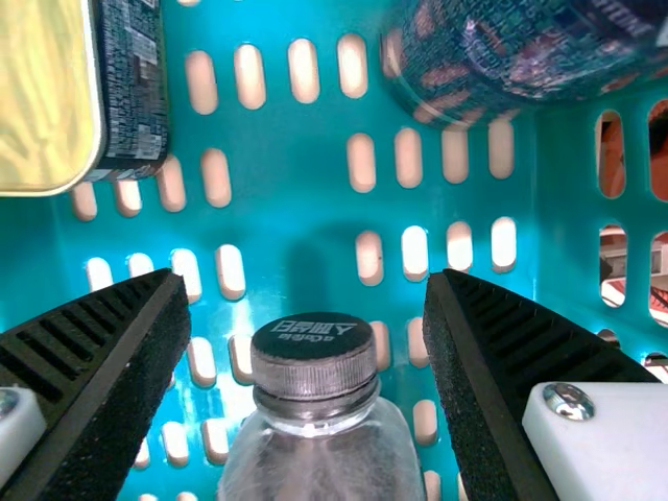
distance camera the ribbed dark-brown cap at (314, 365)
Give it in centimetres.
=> Approx. 11.1 centimetres
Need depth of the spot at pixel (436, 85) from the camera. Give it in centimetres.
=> Approx. 10.7 centimetres
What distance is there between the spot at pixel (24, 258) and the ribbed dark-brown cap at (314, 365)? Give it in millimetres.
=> Approx. 116 millimetres
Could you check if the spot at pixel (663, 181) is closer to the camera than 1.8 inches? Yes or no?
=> No
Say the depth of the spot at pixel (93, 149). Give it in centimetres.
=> Approx. 10.5 centimetres
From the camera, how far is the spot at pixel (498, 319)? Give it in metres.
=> Approx. 0.098 metres
